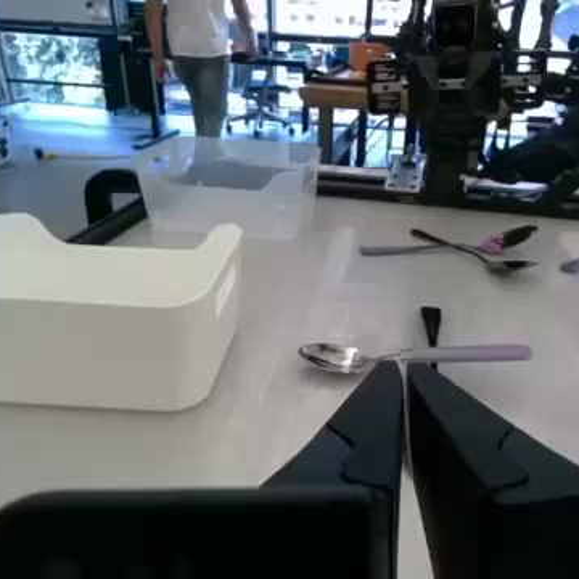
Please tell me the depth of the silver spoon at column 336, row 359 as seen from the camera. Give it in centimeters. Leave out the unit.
38.5

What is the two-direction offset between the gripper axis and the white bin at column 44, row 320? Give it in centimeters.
18.6 left and 5.8 down

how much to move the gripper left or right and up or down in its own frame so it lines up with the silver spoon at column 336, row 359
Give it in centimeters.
2.3 left and 12.1 down

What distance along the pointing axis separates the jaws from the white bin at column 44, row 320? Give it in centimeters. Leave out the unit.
17.2

